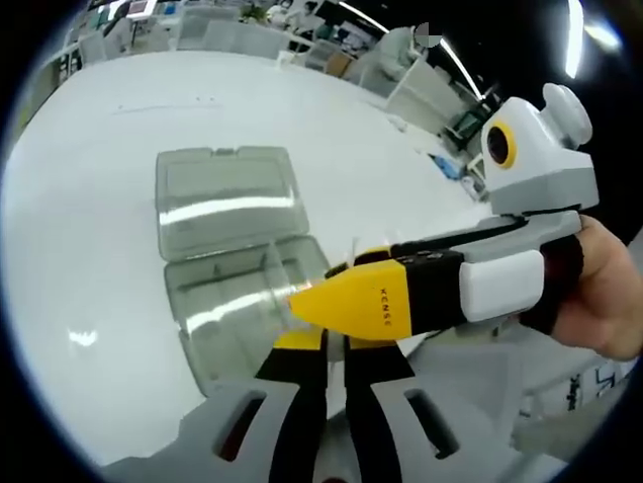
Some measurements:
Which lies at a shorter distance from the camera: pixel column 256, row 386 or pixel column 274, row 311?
Pixel column 256, row 386
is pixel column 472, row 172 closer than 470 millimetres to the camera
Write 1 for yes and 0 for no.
0
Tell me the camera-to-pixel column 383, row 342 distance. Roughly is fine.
84 millimetres
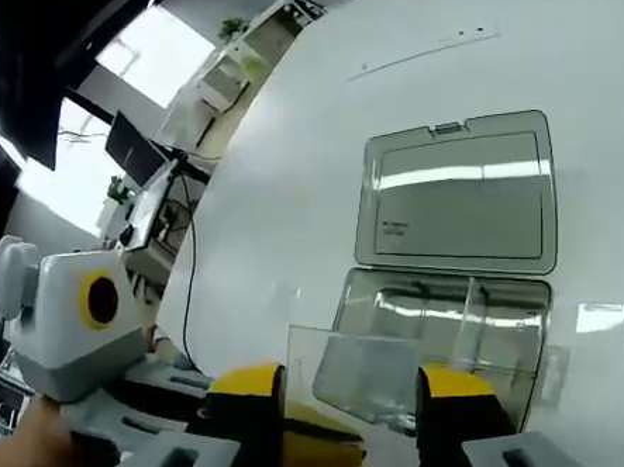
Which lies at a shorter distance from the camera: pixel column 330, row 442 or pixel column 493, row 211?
Pixel column 330, row 442
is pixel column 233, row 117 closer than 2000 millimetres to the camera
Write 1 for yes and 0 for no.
0
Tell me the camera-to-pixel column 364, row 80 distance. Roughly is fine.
480 millimetres
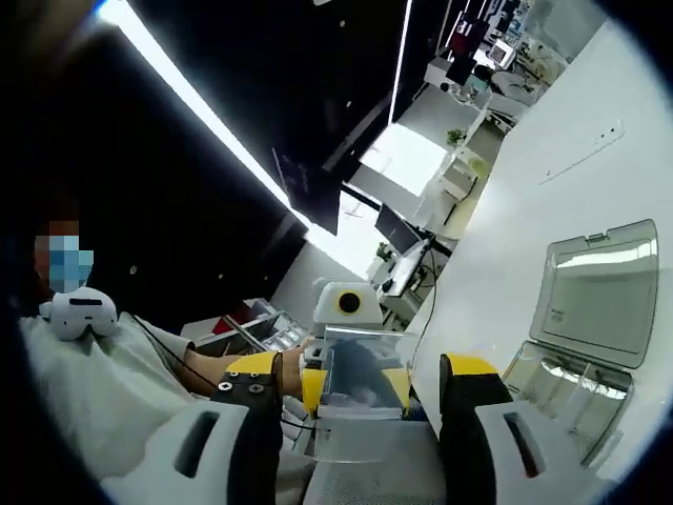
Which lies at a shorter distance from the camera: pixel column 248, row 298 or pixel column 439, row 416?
Pixel column 439, row 416
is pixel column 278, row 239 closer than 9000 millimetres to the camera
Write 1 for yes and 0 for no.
1
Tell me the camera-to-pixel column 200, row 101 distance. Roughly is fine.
854 millimetres
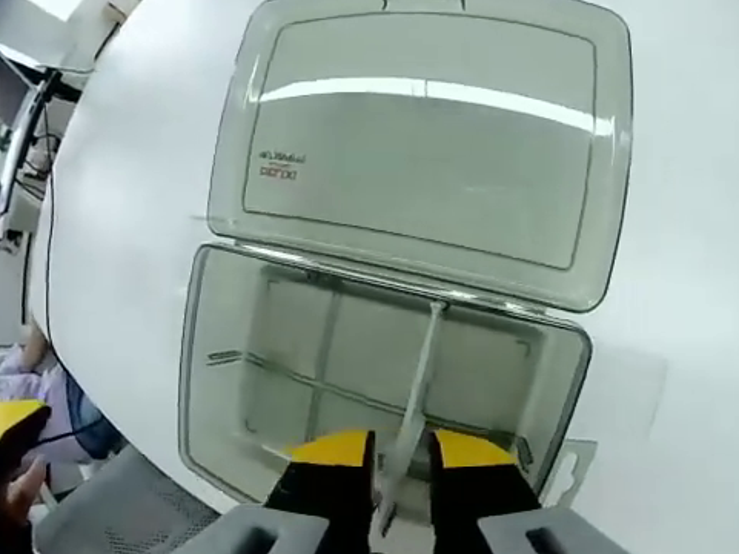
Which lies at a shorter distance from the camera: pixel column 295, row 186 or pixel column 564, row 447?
Pixel column 564, row 447
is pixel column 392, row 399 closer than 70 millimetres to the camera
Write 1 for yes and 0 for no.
0
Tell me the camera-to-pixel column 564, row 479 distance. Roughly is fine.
84 millimetres
